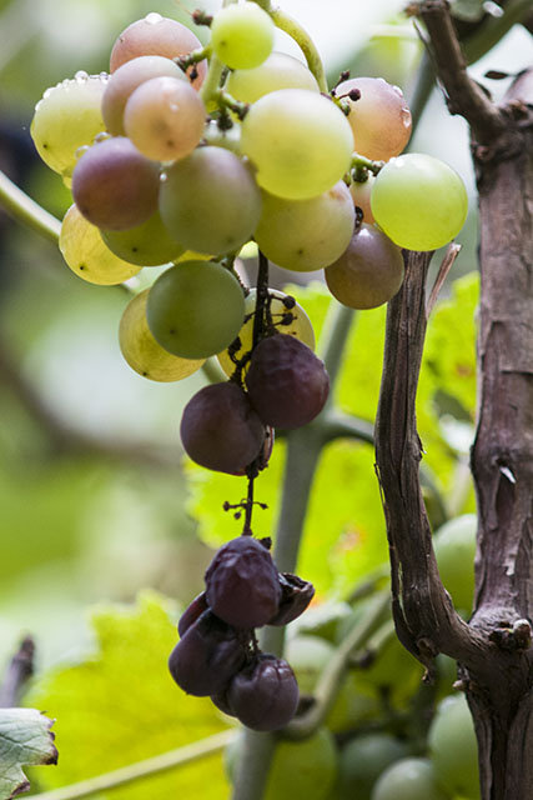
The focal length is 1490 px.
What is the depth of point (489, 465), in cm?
34.6
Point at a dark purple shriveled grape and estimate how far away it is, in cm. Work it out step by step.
Location: (286, 381)
Opposite edges: (273, 335), (298, 426)
Span in pixels = √((298 − 273)² + (426 − 335)²) = 94 px
Real span ≈ 1.7 cm
Distance = focal length × real span ÷ span in pixels = 1490 × 1.7 ÷ 94 = 26.9 cm
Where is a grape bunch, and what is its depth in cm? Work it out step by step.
Location: (234, 639)
Opposite edges: (239, 719), (244, 536)
Span in pixels = √((244 − 239)² + (719 − 536)²) = 183 px
Real span ≈ 3.3 cm
Distance = focal length × real span ÷ span in pixels = 1490 × 3.3 ÷ 183 = 26.9 cm
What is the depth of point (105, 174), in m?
0.251
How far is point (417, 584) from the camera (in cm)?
28.2
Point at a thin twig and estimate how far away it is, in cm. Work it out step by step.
Location: (442, 275)
Opposite edges: (426, 318), (454, 243)
Span in pixels = √((454 − 426)² + (318 − 243)²) = 80 px
Real span ≈ 1.6 cm
Distance = focal length × real span ÷ span in pixels = 1490 × 1.6 ÷ 80 = 29.8 cm
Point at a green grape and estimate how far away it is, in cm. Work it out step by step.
Location: (297, 143)
Opposite edges: (257, 100), (335, 183)
Span in pixels = √((335 − 257)² + (183 − 100)²) = 114 px
Real span ≈ 1.9 cm
Distance = focal length × real span ÷ span in pixels = 1490 × 1.9 ÷ 114 = 24.8 cm
